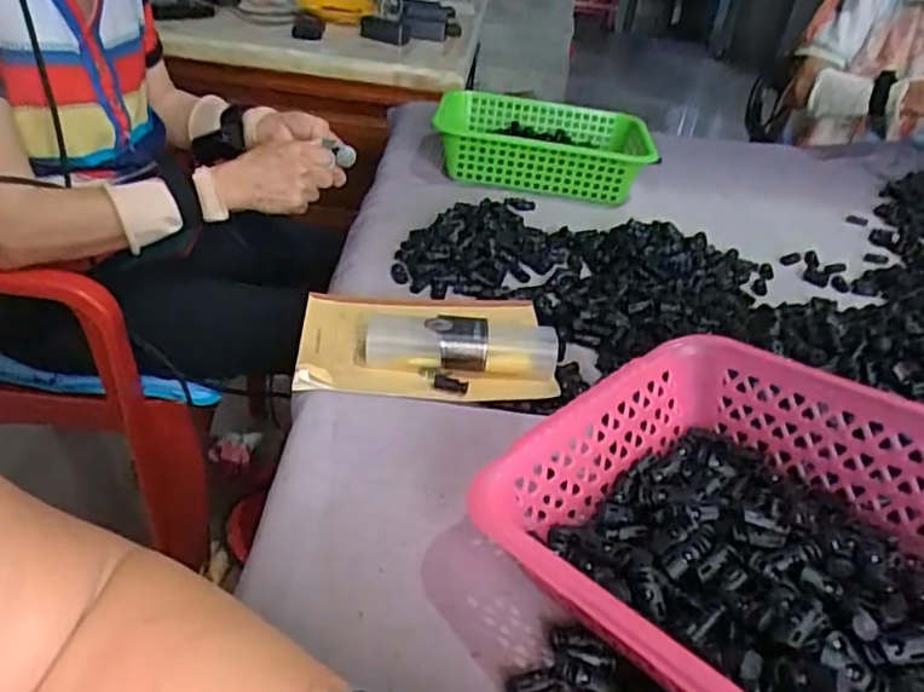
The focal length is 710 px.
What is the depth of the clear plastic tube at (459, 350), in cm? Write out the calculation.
Edge pixels: (363, 337), (558, 350)
Physical size: about 16.3 cm
Size in pixels = sqrt((558 - 363)^2 + (350 - 337)^2) = 195 px
Depth = focal length * physical size / size in pixels = 710 * 16.3 / 195 = 59.3 cm
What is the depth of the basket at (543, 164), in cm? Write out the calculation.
Edge pixels: (431, 124), (660, 158)
Physical size: about 33.4 cm
Size in pixels = sqrt((660 - 431)^2 + (158 - 124)^2) = 232 px
Depth = focal length * physical size / size in pixels = 710 * 33.4 / 232 = 102.2 cm
